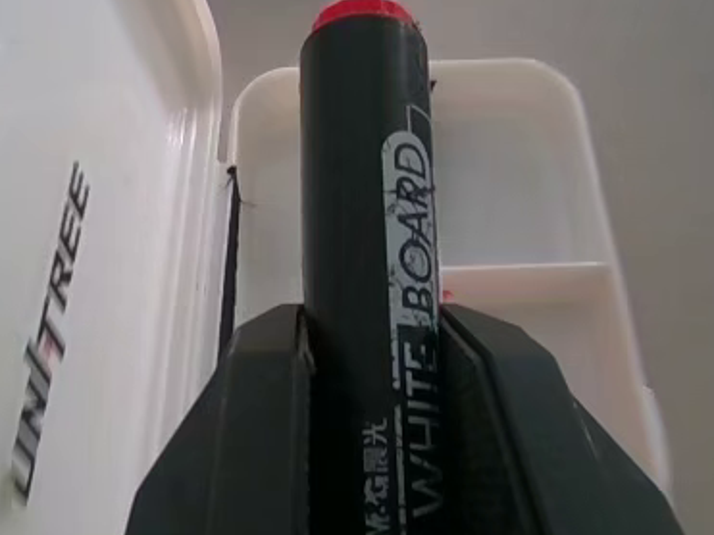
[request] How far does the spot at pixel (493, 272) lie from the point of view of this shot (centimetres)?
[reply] ~20.1 cm
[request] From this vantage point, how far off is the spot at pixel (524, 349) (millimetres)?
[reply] ~77 mm
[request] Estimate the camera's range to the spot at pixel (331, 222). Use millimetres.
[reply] ~93 mm
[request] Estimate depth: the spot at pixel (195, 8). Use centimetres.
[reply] ~21.8 cm
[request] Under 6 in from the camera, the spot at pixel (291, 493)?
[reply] yes
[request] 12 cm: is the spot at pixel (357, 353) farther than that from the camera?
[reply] no
